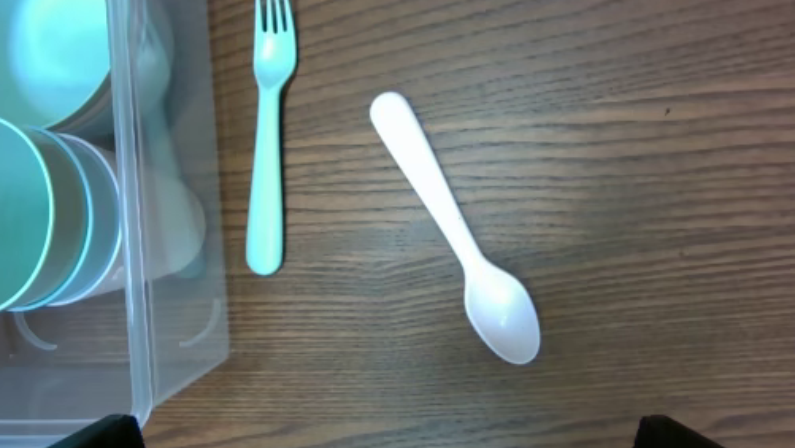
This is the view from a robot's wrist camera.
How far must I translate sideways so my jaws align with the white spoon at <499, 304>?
2.4 inches right
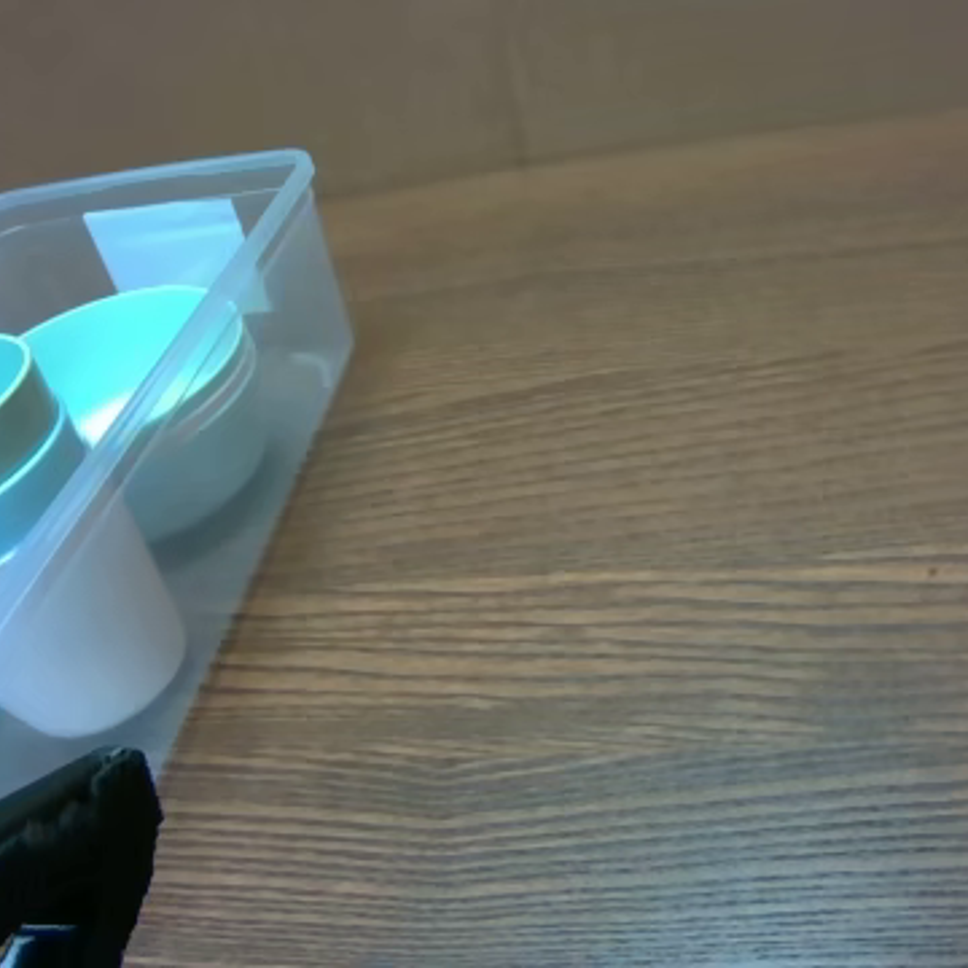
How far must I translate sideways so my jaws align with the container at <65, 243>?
9.9 inches left
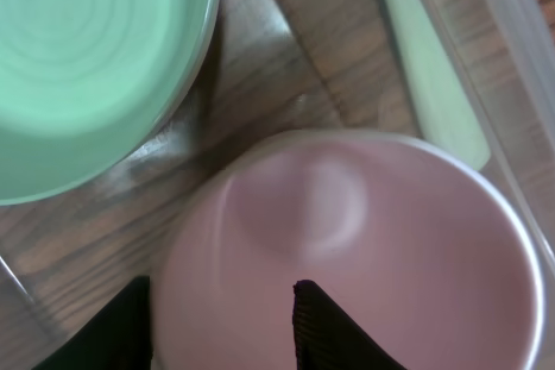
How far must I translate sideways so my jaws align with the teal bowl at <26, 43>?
2.8 inches left
